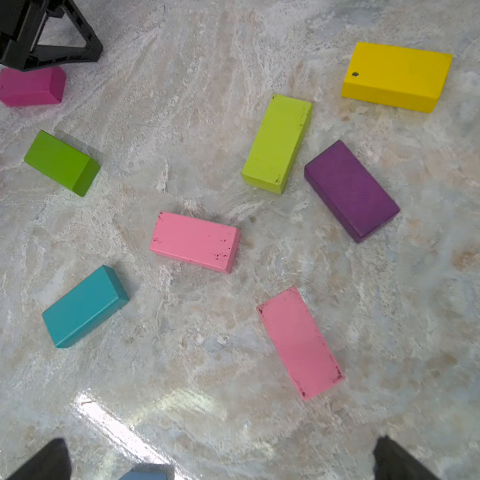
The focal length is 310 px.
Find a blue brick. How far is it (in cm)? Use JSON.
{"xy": [96, 297], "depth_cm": 22.8}
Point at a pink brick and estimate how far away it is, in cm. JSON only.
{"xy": [303, 349], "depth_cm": 19.1}
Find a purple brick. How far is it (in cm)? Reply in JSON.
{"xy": [349, 189], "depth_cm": 20.1}
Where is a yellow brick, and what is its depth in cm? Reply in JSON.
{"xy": [395, 76], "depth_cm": 20.5}
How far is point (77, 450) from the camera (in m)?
0.23
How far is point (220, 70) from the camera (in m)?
0.25
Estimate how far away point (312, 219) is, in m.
0.22
